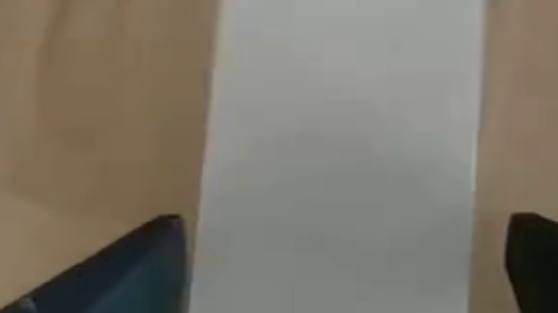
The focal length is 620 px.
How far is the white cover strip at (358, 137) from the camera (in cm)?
12.5
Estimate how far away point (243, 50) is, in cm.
12.8
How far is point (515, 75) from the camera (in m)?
0.126
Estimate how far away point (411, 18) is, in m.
0.127
